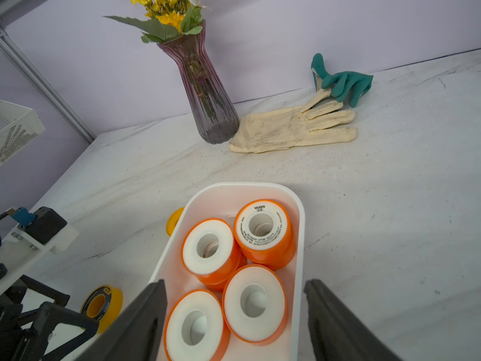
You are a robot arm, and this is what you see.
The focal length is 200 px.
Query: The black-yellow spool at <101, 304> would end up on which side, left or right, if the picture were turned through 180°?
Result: right
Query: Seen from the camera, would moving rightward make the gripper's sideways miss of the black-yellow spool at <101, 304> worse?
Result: yes
